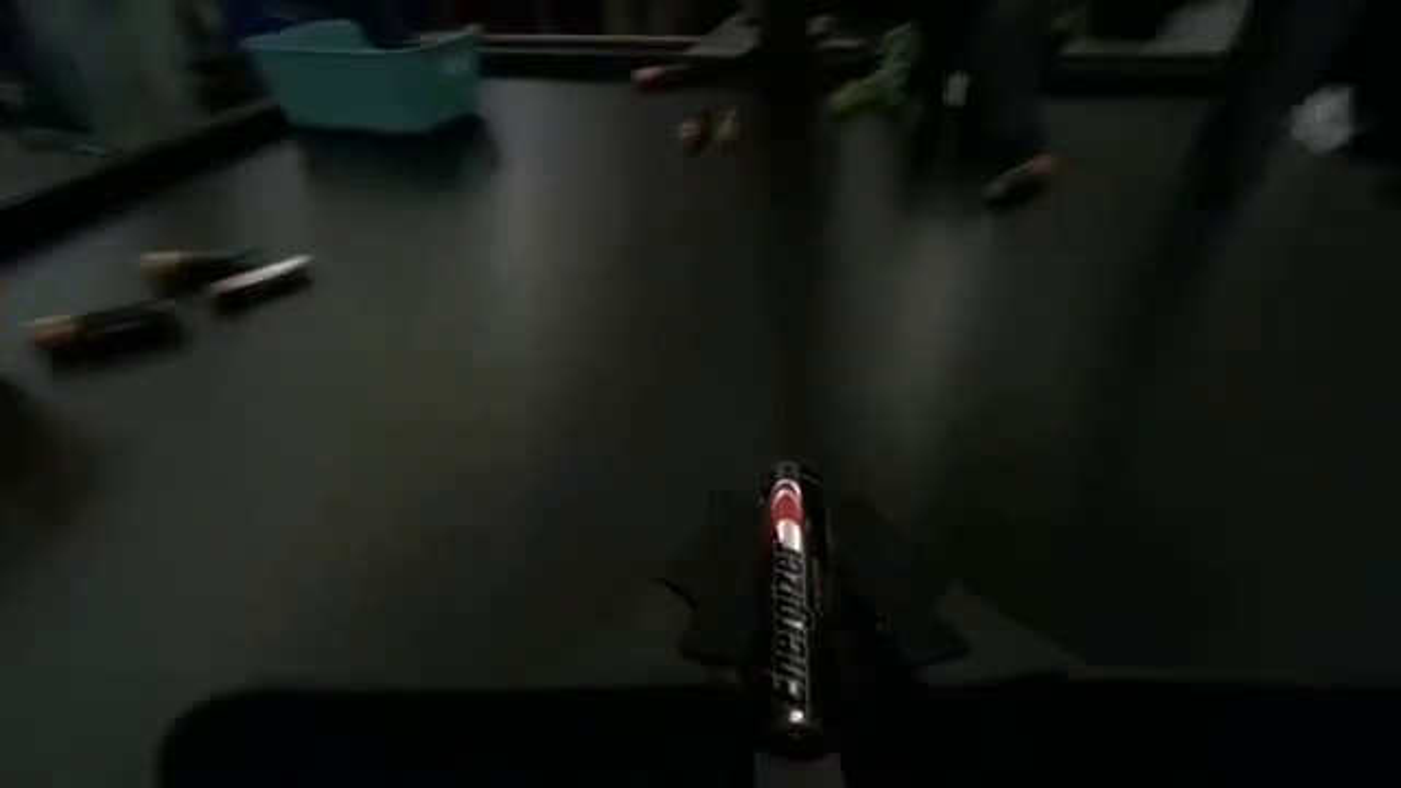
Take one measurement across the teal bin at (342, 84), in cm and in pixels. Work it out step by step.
Actual size ≈ 15.2 cm
Opposite edges: (259, 69), (476, 84)
Size in pixels = √((476 − 259)² + (84 − 69)²) = 218 px
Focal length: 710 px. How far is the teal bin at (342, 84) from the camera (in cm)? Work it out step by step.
Depth = focal length × actual size ÷ size in pixels = 710 × 15.2 ÷ 218 = 49.5 cm
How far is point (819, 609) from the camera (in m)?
0.086
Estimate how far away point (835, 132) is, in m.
0.486
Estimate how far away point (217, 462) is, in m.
0.233
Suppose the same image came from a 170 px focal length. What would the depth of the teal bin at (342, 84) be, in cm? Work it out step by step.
Depth = focal length × actual size ÷ size in pixels = 170 × 15.2 ÷ 218 = 11.9 cm
